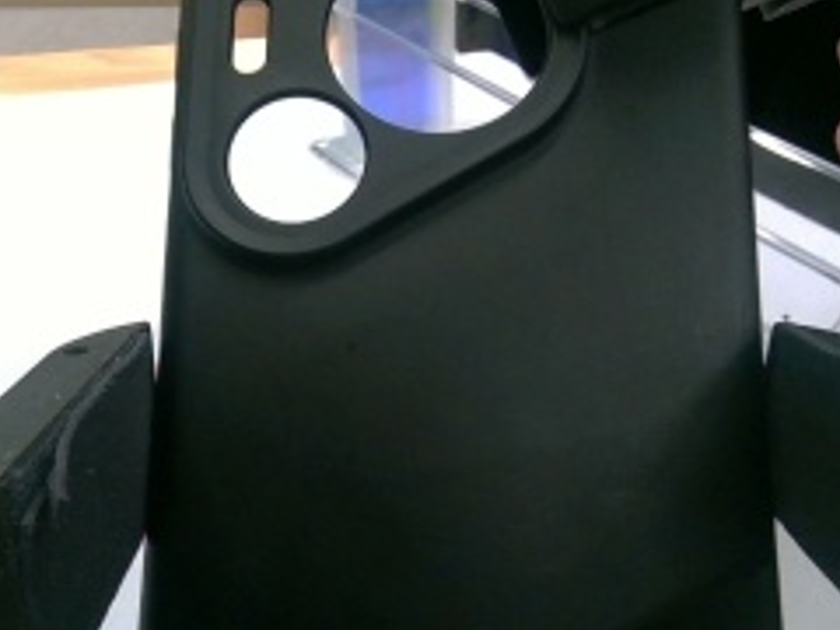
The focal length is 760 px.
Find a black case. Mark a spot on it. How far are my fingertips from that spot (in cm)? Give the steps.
Where the fingertips would meet: at (445, 370), depth: about 11.2 cm
Black case: at (463, 540), depth: about 8.8 cm
Forward = object depth - fingertip depth = 8.8 - 11.2 = -2.4 cm
Right of the fingertips: about 0.0 cm
Down from the fingertips: about 1.9 cm
Straight-line distance = sqrt(forward^2 + right^2 + down^2) = sqrt((-2.4)^2 + 0.0^2 + 1.9^2) = 3.1 cm
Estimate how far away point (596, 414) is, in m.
0.089
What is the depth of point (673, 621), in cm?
8.5
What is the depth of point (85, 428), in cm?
7.7
